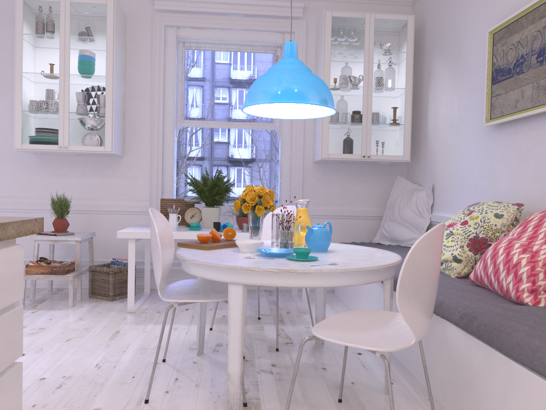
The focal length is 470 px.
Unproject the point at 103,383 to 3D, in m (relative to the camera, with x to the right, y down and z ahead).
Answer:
(-0.81, 0.85, 2.26)

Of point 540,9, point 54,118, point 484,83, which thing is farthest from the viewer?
point 54,118

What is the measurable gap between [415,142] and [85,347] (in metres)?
3.31

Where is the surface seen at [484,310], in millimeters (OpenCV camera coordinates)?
(850, 422, 1897)

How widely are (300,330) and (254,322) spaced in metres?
0.35

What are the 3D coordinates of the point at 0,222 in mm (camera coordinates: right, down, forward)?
(-663, 43, 1151)

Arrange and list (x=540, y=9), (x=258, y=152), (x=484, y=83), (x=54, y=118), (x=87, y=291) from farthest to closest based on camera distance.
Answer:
(x=258, y=152) → (x=87, y=291) → (x=54, y=118) → (x=484, y=83) → (x=540, y=9)

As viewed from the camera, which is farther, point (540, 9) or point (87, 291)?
point (87, 291)

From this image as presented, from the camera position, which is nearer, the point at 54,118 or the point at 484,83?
the point at 484,83

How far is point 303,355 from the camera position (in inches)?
107

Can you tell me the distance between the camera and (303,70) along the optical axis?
267 centimetres

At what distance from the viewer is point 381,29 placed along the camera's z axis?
4.20 m

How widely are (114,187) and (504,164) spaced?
3289 millimetres

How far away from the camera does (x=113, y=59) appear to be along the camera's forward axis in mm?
4037

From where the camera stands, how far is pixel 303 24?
178 inches

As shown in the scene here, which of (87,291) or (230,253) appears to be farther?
(87,291)

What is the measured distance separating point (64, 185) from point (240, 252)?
9.06ft

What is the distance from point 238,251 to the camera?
238 cm

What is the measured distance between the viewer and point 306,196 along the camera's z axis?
4593 millimetres

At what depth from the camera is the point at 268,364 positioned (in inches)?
101

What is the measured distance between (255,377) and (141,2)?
11.8ft

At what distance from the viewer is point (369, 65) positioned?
13.8 ft

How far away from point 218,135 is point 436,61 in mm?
4419
